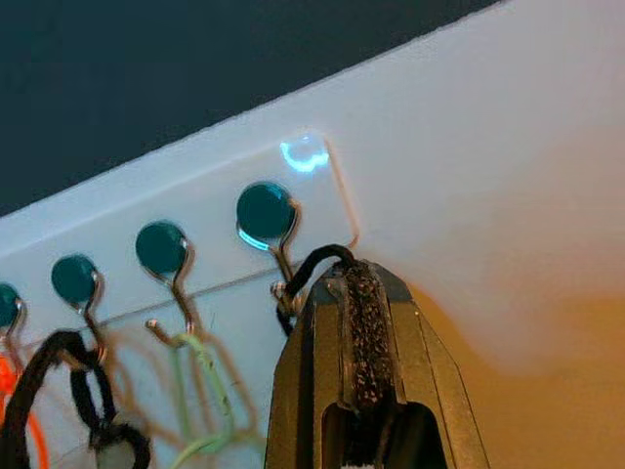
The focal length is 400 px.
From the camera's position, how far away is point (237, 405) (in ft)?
0.454

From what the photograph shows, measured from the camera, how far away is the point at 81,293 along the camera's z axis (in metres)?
0.149

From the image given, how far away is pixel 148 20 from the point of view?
13.6 centimetres

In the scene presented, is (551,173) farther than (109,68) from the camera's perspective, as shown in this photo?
No

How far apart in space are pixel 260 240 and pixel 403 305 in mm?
58

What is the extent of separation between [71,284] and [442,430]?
0.464 feet

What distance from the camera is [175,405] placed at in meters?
0.146

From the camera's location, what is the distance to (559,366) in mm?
111

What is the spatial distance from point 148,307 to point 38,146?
0.077 metres

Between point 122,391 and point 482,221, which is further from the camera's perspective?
point 122,391

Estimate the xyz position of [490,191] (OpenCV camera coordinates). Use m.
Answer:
(0.050, -0.011, 0.111)

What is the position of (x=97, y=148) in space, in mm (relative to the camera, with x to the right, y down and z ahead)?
(-79, -31, 147)

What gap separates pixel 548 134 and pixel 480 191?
0.022m

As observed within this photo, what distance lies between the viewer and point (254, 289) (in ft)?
0.435

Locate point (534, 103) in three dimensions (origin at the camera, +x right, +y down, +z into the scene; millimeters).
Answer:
(60, -35, 106)

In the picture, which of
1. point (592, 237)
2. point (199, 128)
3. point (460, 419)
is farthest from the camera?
point (199, 128)

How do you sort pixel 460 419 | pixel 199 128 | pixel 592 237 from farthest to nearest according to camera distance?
pixel 199 128, pixel 592 237, pixel 460 419

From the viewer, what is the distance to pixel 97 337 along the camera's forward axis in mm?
152

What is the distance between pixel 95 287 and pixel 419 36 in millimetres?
139

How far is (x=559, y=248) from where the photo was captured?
0.108m

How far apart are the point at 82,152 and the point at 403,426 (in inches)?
5.66

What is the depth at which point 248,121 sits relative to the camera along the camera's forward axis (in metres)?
0.129
